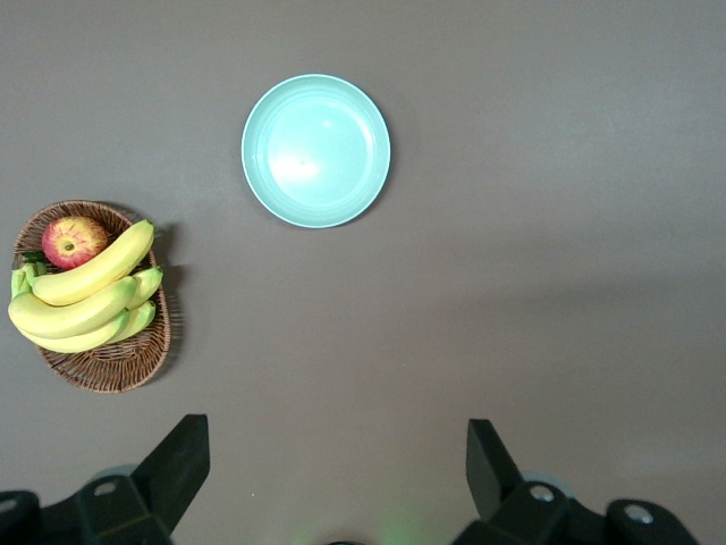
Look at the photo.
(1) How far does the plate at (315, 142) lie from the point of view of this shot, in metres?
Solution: 0.60 metres
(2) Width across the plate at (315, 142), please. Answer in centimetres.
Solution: 20 centimetres
